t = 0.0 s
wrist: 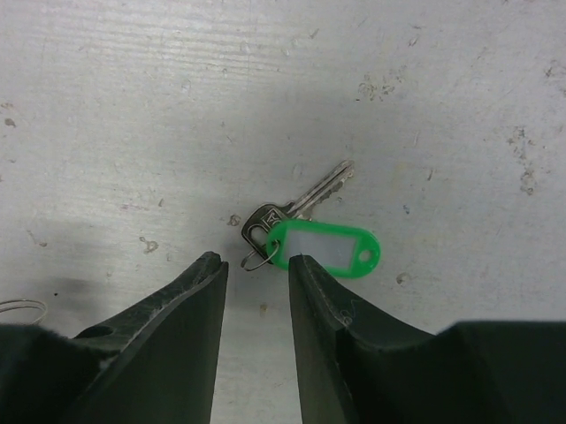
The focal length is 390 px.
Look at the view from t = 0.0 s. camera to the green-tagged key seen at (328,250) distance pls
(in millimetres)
164 mm.
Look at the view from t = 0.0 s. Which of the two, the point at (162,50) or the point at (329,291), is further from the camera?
The point at (162,50).
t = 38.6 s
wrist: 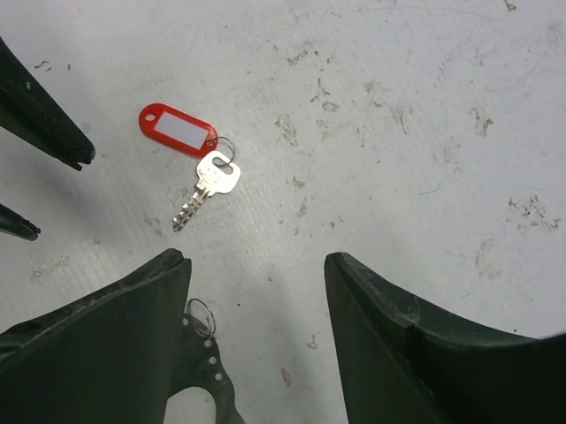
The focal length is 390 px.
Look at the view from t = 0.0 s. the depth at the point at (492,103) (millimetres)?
153 mm.
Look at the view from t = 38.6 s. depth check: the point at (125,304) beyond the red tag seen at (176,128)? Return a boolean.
False
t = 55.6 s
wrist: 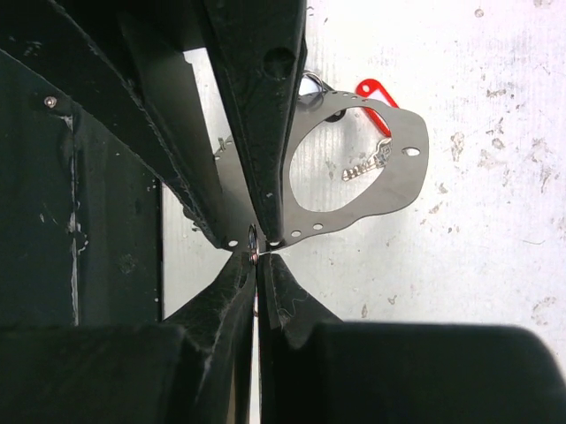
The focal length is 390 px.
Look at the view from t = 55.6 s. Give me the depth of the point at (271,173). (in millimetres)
120 mm.
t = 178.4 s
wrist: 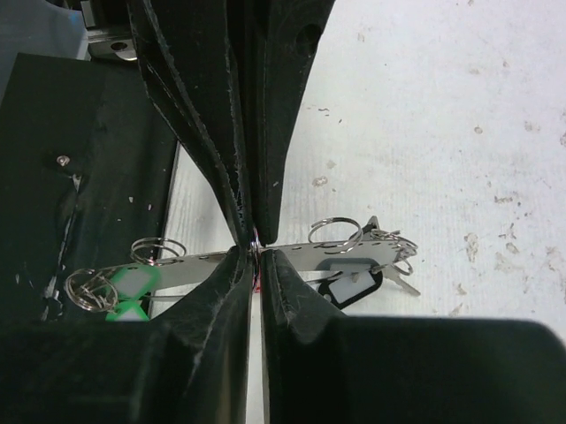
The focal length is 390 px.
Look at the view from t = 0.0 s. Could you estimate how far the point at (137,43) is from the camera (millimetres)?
138 mm.
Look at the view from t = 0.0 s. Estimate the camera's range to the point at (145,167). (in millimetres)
150 mm.
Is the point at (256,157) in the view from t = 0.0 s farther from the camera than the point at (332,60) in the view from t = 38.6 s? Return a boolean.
False
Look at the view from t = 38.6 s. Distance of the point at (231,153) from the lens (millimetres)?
233 mm.
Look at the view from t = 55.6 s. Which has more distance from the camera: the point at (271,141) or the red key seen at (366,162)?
The red key seen at (366,162).
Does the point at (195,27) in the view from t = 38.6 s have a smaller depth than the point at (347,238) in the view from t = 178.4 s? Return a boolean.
True
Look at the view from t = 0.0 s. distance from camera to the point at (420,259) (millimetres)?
169 mm.
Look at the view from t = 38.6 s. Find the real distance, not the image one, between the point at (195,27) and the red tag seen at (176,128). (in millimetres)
70 mm.
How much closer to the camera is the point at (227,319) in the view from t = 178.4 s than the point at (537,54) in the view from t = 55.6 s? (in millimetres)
225 mm.
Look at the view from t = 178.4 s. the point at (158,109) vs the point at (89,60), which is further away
The point at (89,60).
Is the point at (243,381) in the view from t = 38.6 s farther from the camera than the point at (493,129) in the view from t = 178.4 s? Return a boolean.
False
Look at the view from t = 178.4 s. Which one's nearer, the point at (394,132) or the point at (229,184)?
The point at (229,184).
